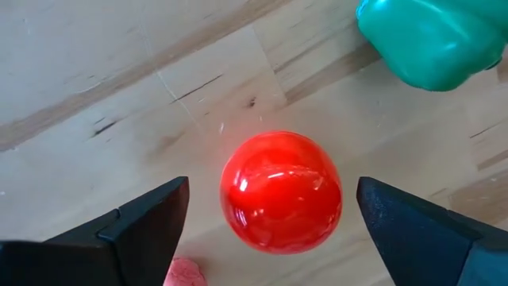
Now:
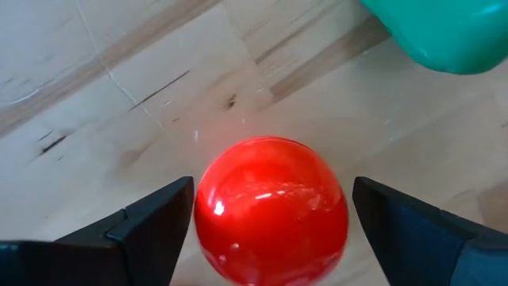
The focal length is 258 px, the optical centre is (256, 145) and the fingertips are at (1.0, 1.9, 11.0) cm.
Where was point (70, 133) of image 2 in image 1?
[119, 120]
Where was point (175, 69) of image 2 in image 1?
[209, 73]
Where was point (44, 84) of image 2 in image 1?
[105, 79]
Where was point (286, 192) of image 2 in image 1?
[295, 173]
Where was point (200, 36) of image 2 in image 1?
[232, 49]
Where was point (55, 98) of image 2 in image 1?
[112, 90]
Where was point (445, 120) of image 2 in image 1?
[424, 129]
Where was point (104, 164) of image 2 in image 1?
[144, 147]
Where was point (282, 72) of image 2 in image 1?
[295, 81]
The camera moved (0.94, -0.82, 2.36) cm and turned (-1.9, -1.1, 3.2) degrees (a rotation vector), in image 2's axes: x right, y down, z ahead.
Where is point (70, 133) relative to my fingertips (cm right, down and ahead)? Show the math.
Match in image 1: (119, 120)
Lens distortion: small
With the camera's turn undone = (119, 120) rotated by (1.9, 1.1, -3.2) degrees = (123, 119)
Disparity in x = 123 - 70 = 53 px
Pixels from centre = 123 - 256 = -133 px
Depth = (focal length * move right - pixels from centre * move ahead) / disparity = (258 * 0.94 - (-133) * 2.36) / 53 = (242.52 - (-313.88)) / 53 = 556.4 / 53 = 10.5 cm
Right of the camera = (x - centre x) * depth / focal length = (70 - 256) * 10.5 / 258 = -7.6 cm
Down from the camera = (y - centre y) * depth / focal length = (133 - 145) * 10.5 / 258 = -0.5 cm
From the fingertips = (right, down, depth) - fingertips = (-7.6, -0.5, 10.5) - (1.0, 1.9, 11.0) = (-8.6, -2.4, -0.5) cm
Is that point where the fingertips would close? no
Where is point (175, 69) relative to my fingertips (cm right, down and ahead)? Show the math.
Match in image 1: (209, 73)
Lens distortion: small
With the camera's turn undone = (209, 73) rotated by (1.9, 1.1, -3.2) degrees = (209, 67)
Disparity in x = 209 - 175 = 34 px
Pixels from centre = 209 - 256 = -47 px
Depth = (focal length * move right - pixels from centre * move ahead) / disparity = (258 * 0.94 - (-47) * 2.36) / 34 = (242.52 - (-110.92)) / 34 = 353.44 / 34 = 10.4 cm
Right of the camera = (x - centre x) * depth / focal length = (175 - 256) * 10.4 / 258 = -3.3 cm
Down from the camera = (y - centre y) * depth / focal length = (69 - 145) * 10.4 / 258 = -3.1 cm
From the fingertips = (right, down, depth) - fingertips = (-3.3, -3.1, 10.4) - (1.0, 1.9, 11.0) = (-4.3, -5.0, -0.6) cm
Is that point where the fingertips would close? no
